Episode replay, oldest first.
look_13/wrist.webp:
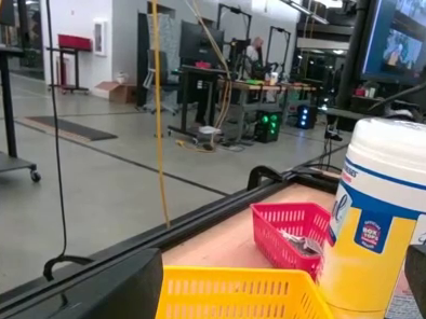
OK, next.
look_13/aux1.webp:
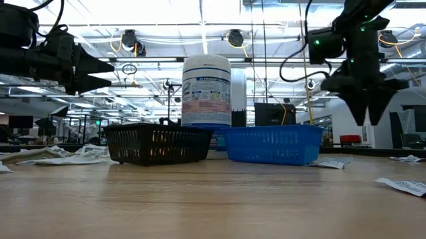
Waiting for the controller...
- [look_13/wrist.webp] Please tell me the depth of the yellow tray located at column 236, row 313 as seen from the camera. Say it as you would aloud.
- thirty-four centimetres
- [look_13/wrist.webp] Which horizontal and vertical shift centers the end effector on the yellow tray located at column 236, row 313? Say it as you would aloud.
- left two centimetres; down sixteen centimetres
